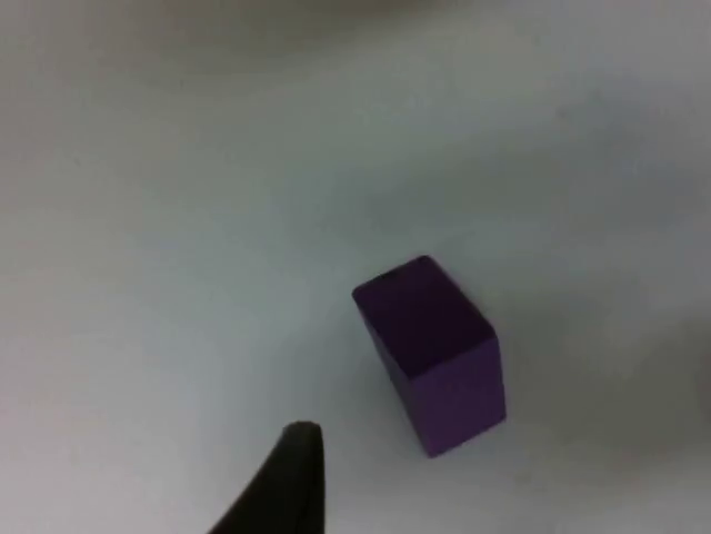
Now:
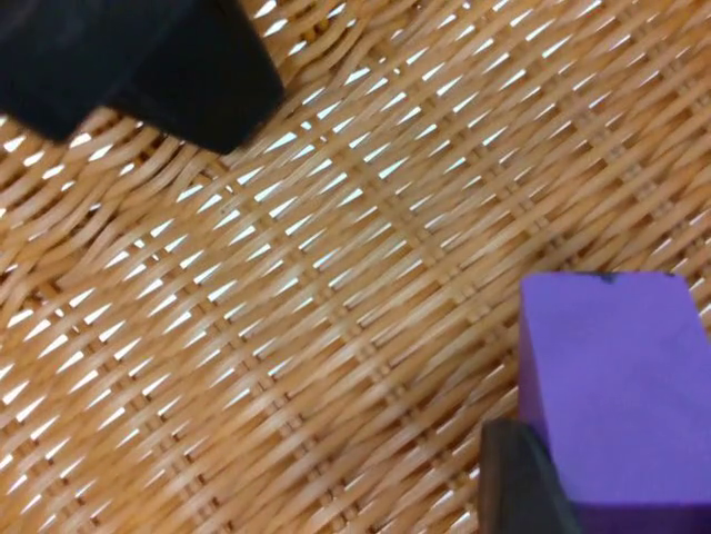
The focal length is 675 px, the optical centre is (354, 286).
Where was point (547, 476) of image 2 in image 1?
on the gripper
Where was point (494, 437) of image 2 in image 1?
on the gripper
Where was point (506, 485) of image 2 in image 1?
on the gripper
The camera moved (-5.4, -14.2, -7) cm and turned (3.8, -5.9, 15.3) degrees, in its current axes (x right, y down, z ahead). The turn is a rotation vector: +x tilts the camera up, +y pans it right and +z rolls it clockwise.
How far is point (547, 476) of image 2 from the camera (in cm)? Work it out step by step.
Match in image 1: it moves with the camera, so can't triangulate
Depth by eye ≈ 9.3 cm
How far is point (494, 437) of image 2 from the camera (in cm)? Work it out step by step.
Match in image 1: it moves with the camera, so can't triangulate
Depth by eye ≈ 10.8 cm
